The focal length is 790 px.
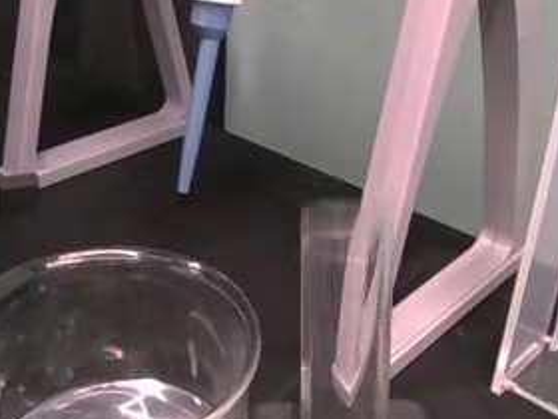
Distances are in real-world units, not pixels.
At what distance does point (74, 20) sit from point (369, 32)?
330 millimetres

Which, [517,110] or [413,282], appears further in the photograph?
[413,282]

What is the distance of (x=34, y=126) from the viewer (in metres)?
0.523

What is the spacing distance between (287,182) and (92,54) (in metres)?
0.440

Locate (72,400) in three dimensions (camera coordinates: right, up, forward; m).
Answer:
(-0.071, -0.066, 0.273)

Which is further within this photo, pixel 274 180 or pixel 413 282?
pixel 274 180

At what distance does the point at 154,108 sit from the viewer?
2.197 feet

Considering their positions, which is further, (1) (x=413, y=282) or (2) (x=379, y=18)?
(2) (x=379, y=18)

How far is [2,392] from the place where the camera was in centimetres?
25.1

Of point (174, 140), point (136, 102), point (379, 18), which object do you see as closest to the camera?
point (174, 140)

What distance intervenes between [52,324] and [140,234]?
0.791 ft

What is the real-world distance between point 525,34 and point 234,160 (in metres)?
0.274

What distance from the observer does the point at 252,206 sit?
1.762 feet

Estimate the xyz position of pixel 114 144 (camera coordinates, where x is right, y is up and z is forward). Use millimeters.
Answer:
(-122, 48, 583)

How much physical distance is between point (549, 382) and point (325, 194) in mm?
217

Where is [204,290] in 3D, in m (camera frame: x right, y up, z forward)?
(-0.025, -0.026, 0.260)

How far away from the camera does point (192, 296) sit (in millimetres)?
264

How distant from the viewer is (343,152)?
3.163 feet

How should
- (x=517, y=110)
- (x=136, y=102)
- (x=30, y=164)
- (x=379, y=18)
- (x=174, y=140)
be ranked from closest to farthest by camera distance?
(x=517, y=110), (x=30, y=164), (x=174, y=140), (x=136, y=102), (x=379, y=18)

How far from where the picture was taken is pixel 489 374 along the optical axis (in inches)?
15.82

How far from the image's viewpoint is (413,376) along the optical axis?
39.8cm

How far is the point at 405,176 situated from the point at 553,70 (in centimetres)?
47.3

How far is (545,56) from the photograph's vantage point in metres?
0.739
